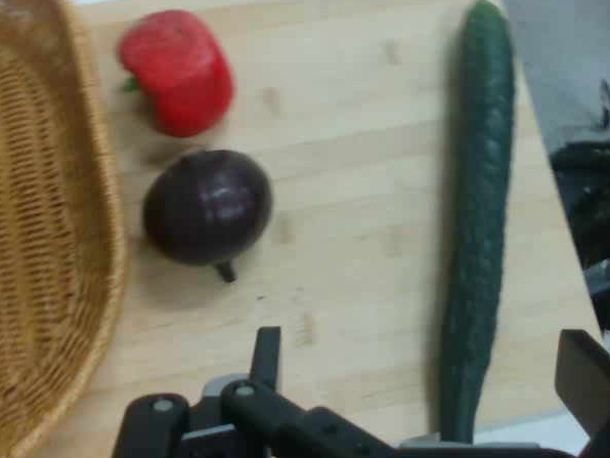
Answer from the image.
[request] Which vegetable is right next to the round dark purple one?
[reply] The red pepper
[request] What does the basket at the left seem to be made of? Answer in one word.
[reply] Wicker
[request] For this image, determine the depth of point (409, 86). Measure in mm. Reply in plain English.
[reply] It's roughly 454 millimetres from the lens.
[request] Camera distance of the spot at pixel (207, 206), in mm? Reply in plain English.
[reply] Estimated at 363 millimetres.
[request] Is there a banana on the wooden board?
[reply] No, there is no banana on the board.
